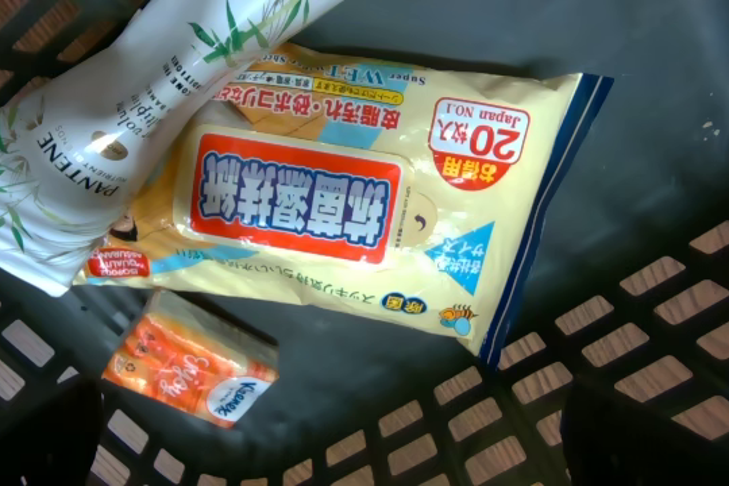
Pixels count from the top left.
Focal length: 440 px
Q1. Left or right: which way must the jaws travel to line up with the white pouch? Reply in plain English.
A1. I'd say left.

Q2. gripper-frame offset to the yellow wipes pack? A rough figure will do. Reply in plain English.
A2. The move is 1 cm to the right, 1 cm up and 10 cm forward.

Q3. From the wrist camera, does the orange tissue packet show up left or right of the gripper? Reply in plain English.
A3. left

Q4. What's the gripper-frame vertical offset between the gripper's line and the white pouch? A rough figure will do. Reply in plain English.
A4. Just 5 cm up.

